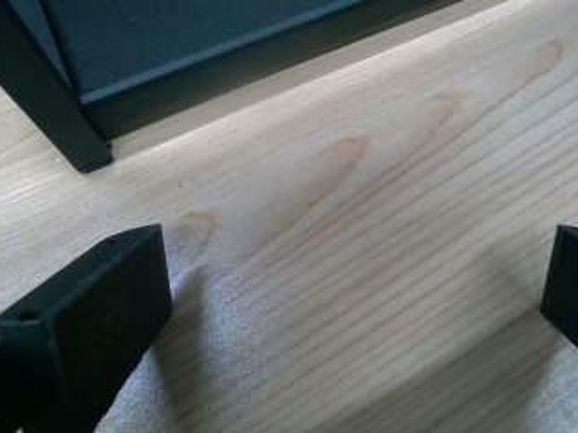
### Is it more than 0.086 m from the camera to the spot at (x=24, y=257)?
Yep.

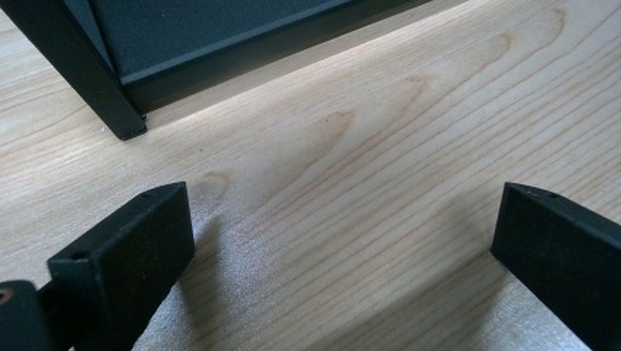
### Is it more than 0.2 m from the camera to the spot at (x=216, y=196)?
Nope.

